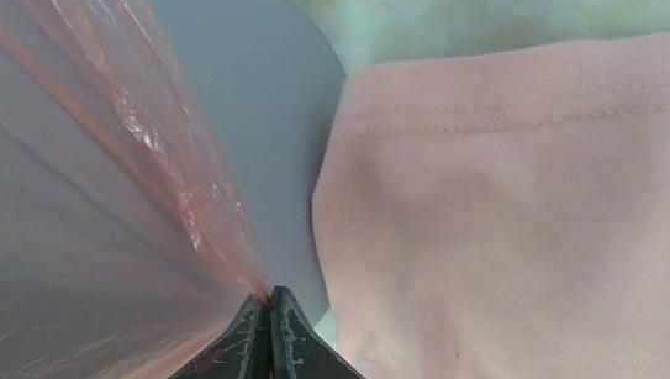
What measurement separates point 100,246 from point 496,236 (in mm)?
137

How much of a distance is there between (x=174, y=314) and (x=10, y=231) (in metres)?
0.067

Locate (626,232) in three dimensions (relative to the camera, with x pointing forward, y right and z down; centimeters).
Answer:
(14.8, 7.7, 1.2)

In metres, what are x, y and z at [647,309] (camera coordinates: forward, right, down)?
(0.145, 0.082, 0.032)

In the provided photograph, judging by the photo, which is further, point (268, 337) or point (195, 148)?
point (195, 148)

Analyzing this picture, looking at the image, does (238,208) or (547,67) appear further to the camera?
(238,208)

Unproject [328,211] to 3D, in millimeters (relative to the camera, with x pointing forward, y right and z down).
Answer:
(189, -3, 8)

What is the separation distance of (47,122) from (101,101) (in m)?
0.022

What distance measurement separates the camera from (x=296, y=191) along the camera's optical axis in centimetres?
19.9

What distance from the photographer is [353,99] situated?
7.57 inches

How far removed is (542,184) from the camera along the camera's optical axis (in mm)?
158

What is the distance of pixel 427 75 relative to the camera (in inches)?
7.05

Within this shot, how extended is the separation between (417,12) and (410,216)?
0.264 feet

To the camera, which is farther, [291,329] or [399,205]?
[399,205]

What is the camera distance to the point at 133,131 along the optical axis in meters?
0.190

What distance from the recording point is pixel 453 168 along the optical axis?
16.9 cm

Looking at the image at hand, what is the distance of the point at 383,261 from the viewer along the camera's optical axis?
18.1 centimetres

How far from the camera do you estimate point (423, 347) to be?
175 mm

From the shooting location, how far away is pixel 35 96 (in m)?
0.190

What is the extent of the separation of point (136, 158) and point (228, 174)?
35 millimetres

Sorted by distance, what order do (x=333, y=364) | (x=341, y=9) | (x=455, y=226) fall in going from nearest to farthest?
(x=333, y=364), (x=455, y=226), (x=341, y=9)

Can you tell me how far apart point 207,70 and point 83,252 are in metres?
0.083

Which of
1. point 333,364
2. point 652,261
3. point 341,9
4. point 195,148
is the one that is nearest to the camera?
point 333,364
